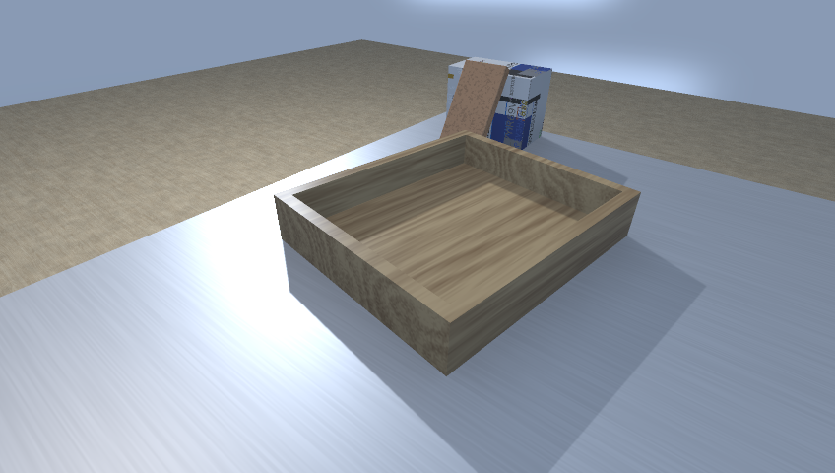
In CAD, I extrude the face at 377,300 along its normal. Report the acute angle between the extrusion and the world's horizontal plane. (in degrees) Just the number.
0
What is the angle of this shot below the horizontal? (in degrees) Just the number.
33
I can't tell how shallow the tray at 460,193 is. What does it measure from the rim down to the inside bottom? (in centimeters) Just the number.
2.5
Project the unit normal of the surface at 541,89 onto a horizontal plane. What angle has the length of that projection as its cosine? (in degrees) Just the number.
0
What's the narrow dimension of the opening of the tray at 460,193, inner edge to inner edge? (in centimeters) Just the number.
13.7
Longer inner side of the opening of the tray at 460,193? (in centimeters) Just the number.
16.2
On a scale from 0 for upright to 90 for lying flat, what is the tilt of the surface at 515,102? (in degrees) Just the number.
0
